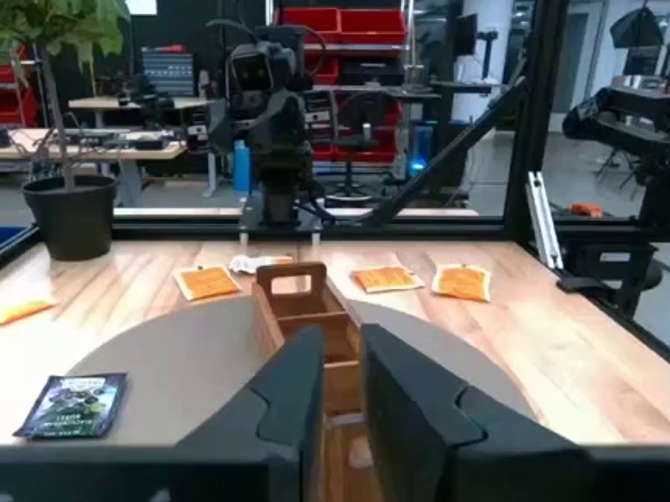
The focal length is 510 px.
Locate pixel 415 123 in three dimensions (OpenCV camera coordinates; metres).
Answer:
(0.589, -0.943, 3.804)

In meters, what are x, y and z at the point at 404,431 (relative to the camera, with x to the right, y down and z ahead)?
(0.010, 0.027, 0.075)

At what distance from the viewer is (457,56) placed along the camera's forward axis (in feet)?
12.758

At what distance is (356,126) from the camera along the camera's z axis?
368.9cm

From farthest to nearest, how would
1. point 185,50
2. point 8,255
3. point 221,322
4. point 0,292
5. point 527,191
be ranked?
point 185,50, point 527,191, point 8,255, point 0,292, point 221,322

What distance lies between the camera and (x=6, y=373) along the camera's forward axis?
405 mm

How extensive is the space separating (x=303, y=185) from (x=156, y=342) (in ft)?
1.257

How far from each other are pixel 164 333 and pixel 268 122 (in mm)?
253

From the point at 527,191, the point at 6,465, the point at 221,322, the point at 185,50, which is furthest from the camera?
the point at 185,50

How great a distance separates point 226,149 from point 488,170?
3330 mm

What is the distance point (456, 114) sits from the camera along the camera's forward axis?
386.1 cm

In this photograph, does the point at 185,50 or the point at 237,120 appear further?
the point at 185,50

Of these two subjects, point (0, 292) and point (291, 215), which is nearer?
point (0, 292)

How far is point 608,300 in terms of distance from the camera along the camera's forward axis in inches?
24.16

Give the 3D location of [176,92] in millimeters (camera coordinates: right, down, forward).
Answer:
(-1158, -1153, 3599)

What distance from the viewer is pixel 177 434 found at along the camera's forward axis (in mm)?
349

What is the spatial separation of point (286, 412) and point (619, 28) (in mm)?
5623

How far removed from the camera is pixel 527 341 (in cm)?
50.5

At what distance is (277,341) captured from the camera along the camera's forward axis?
15.10 inches

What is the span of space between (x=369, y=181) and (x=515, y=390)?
3.413 meters

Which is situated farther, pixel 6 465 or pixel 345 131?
pixel 345 131

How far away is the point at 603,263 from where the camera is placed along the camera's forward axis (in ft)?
2.648

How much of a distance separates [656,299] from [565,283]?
2.498 m
